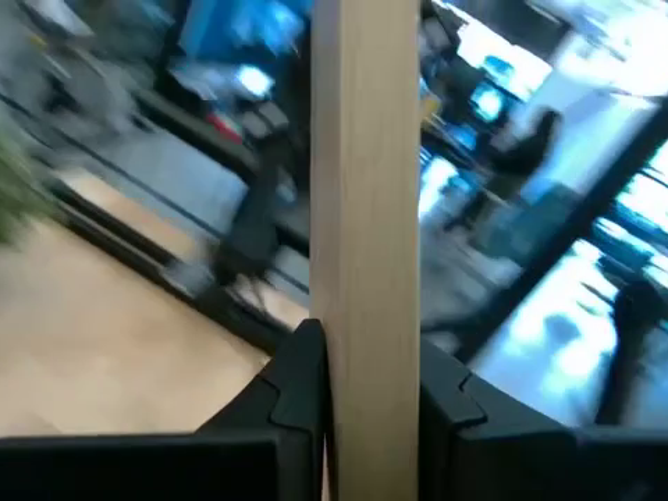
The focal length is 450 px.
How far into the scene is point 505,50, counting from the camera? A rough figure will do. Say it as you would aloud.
Three hundred fifty-two centimetres
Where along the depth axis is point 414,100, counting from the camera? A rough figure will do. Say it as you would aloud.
Seven centimetres
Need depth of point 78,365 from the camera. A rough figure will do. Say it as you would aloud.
Fifty-five centimetres
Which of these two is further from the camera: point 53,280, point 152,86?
Point 152,86
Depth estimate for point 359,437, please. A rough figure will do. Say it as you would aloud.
Seven centimetres
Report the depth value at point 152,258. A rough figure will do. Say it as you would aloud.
Eighty centimetres
